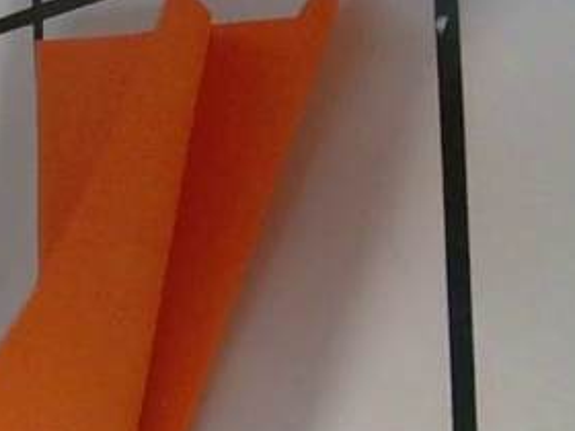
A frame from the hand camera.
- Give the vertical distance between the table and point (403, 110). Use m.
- around 0.000 m
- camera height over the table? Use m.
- around 0.118 m
